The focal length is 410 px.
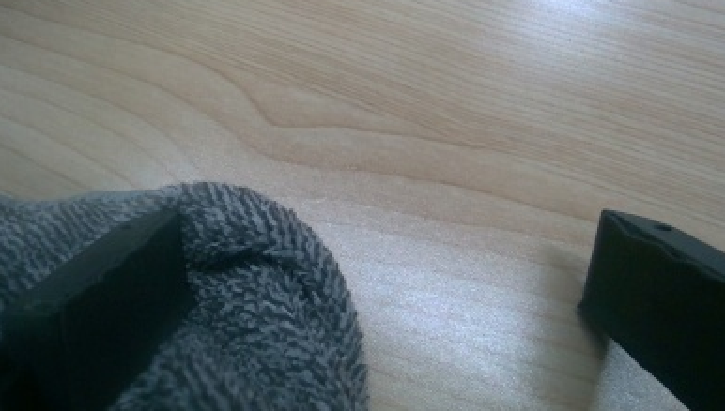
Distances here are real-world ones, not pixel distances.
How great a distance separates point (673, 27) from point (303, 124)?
0.128 meters

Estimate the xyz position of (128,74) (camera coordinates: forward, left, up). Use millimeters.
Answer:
(125, 74, 42)

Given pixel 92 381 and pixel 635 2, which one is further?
pixel 635 2

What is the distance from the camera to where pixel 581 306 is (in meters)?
0.099

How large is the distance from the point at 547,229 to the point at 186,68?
0.117 metres

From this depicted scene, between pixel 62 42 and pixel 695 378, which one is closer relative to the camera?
pixel 695 378

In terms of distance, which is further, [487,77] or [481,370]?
[487,77]

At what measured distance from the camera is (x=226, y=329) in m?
0.076

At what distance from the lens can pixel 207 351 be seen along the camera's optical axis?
0.073 metres

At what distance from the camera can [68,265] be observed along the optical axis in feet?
0.195

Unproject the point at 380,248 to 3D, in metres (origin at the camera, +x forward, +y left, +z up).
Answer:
(0.103, -0.004, -0.011)

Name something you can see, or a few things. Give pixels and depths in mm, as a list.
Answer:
- towel (262,314): 76 mm

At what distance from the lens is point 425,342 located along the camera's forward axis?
94 mm

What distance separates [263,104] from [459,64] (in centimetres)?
6.3

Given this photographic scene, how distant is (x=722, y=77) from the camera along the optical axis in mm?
129

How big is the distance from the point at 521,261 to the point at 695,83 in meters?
0.085

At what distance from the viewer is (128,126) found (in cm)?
11.7

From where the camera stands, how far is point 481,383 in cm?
9.1
